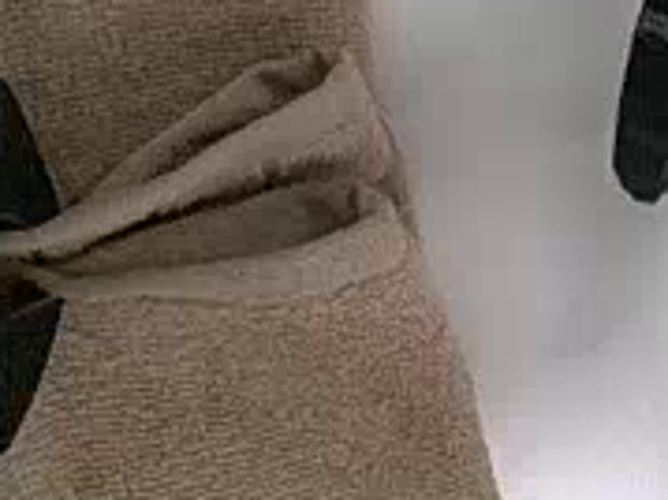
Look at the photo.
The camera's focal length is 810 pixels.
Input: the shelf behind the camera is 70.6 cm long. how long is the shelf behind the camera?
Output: it's 70.6 cm long.
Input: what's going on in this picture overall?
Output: a beige, textured piece of fabric is spread over a pale surface, with part of it bunched up into folds. dark parts that look like a gripper show at the left edge, and another dark object pokes in at the upper right.
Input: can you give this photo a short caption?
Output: folded beige cloth by a gripper
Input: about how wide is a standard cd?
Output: a standard cd is about 12 cm across.
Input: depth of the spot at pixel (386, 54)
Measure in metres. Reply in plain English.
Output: I'd say 0.245 meters.
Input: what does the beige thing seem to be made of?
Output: it looks like a soft, textured fabric.
